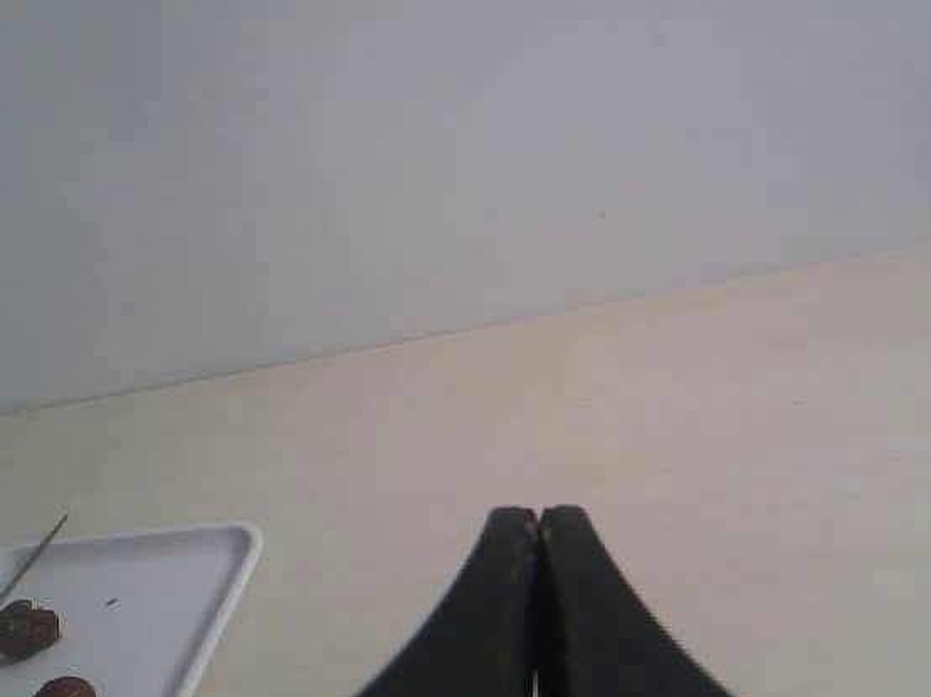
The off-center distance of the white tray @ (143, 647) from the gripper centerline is 19.9 centimeters left.
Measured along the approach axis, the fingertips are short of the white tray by 24.9 centimeters.
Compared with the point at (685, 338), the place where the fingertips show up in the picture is lower.
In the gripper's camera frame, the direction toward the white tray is down.
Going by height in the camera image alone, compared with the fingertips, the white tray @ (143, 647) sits lower.
